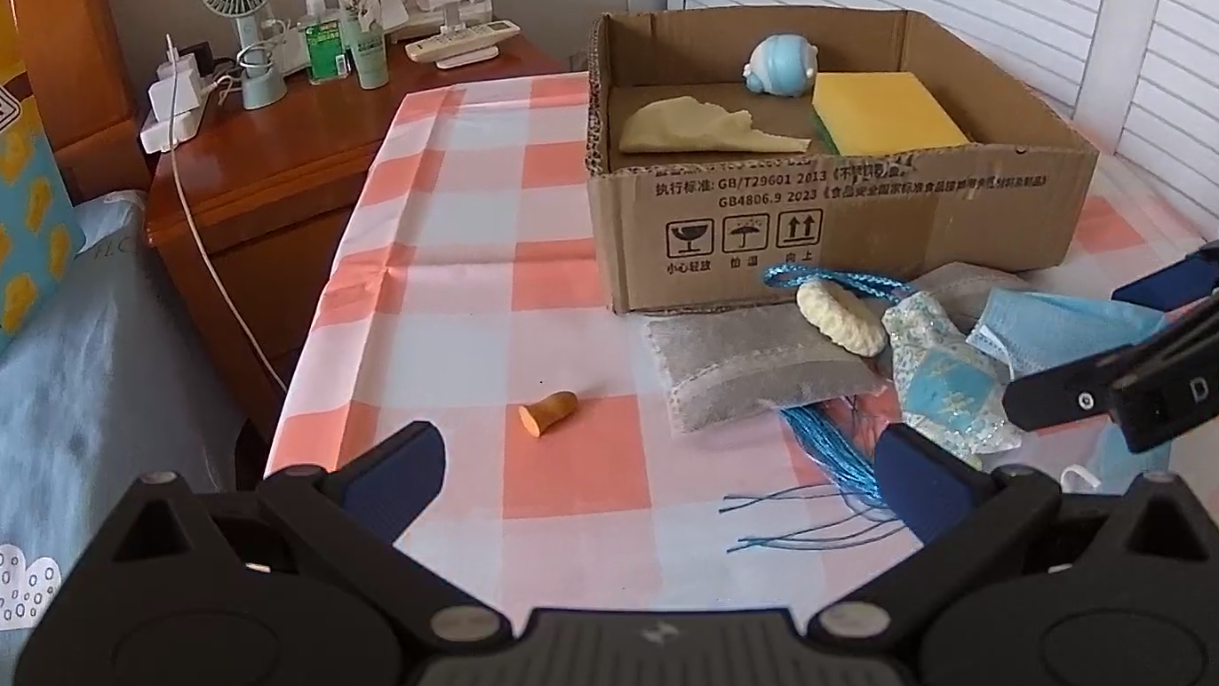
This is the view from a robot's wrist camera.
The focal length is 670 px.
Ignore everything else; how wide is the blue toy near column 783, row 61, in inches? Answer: approximately 1.9 in
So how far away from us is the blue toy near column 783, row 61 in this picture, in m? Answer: approximately 0.432 m
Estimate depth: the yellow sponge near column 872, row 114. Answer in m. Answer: approximately 0.357 m
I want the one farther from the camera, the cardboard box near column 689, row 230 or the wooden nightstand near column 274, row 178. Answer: the wooden nightstand
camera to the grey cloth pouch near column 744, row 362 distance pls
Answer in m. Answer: approximately 0.256 m
